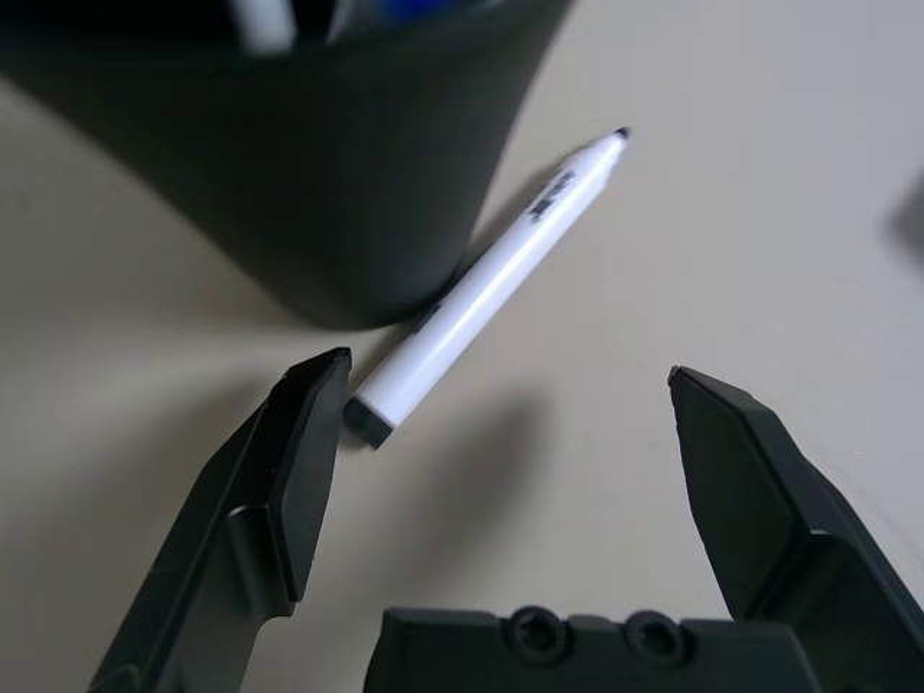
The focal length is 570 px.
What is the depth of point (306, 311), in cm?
15.2
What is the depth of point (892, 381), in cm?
16.6
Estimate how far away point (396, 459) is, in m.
0.157
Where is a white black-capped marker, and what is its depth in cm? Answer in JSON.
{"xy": [482, 289], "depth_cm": 15.7}
